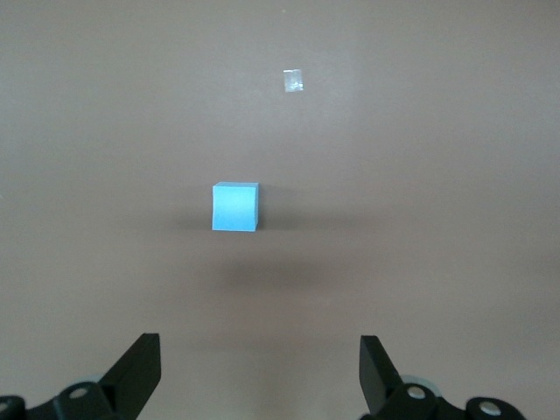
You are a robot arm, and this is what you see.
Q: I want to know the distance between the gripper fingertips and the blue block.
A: Estimated at 30.8 cm.
